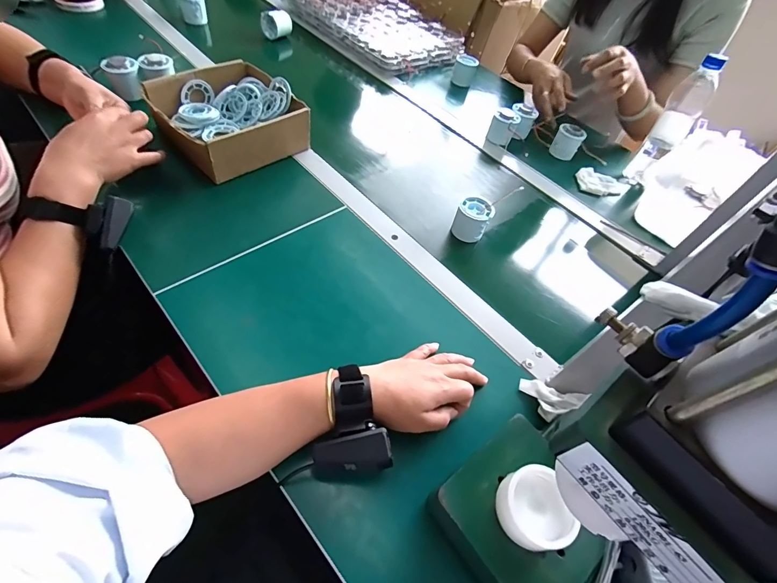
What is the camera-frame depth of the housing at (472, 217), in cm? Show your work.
Edge pixels: (483, 198), (459, 240)
True span across the view ~ 7.5 cm
Apparent span = sqrt((483 - 459)**2 + (240 - 198)**2) = 48 px
Focal length ~ 380 px
Depth = focal length * true span / apparent span = 380 * 7.5 / 48 = 59.4 cm
